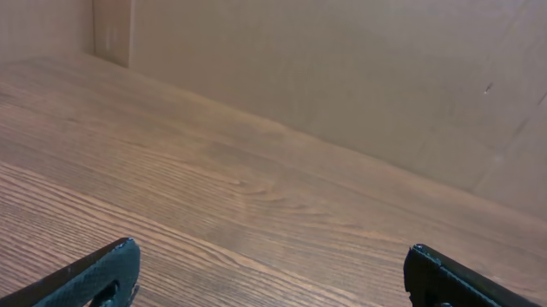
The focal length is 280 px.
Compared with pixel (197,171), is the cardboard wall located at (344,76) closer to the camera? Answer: No.
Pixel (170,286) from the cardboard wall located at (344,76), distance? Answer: 18.7 in.
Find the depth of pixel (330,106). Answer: 23.3 in.
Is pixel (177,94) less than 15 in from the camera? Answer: No.
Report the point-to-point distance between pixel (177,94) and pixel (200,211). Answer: 13.9 in.
